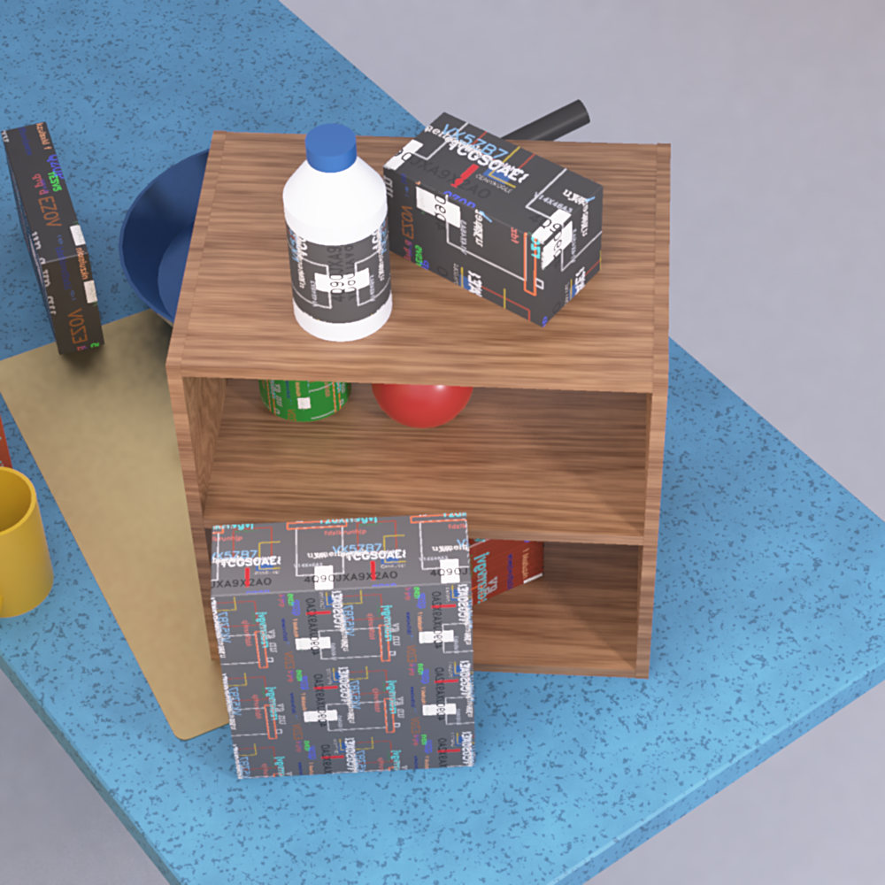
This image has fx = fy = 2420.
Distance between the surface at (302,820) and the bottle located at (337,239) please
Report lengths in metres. 0.42
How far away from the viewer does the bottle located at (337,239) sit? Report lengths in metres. 1.43
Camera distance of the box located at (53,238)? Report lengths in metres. 1.86
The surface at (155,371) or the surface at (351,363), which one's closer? surface at (351,363)
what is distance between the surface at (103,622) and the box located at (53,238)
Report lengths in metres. 0.32
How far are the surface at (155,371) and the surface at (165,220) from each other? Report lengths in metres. 0.16
